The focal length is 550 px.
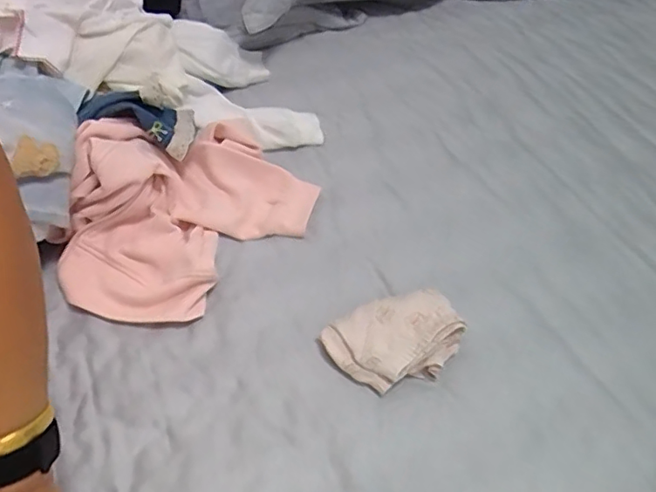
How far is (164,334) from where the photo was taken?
0.605 meters

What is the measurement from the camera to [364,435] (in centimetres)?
54.0

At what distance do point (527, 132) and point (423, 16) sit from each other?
1.127ft

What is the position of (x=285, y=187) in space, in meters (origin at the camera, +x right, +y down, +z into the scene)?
(-0.057, -0.078, 0.733)

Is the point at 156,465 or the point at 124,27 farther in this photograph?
the point at 124,27

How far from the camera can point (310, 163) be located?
0.801m

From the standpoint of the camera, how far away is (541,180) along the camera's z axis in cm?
78.9

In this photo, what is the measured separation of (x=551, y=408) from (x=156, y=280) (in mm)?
450

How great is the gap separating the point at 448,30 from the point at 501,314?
2.002ft

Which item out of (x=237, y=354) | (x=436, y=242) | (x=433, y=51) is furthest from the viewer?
(x=433, y=51)

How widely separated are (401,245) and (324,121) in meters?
0.264

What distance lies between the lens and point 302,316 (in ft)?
2.063

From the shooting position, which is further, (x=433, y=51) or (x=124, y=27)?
(x=433, y=51)

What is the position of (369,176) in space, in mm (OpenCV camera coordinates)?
(58, -98, 787)

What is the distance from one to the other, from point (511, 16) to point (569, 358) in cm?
74.9

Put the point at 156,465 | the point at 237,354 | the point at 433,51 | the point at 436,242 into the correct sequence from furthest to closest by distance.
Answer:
1. the point at 433,51
2. the point at 436,242
3. the point at 237,354
4. the point at 156,465

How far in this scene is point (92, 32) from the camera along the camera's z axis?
2.463 ft

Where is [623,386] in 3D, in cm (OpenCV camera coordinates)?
(29.9, 14.3, 58.1)

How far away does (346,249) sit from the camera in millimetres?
695

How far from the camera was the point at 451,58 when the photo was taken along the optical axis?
0.983m

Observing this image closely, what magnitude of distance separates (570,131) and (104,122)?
673 mm

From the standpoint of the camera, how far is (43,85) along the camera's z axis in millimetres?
616

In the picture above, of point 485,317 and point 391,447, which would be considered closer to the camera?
point 391,447
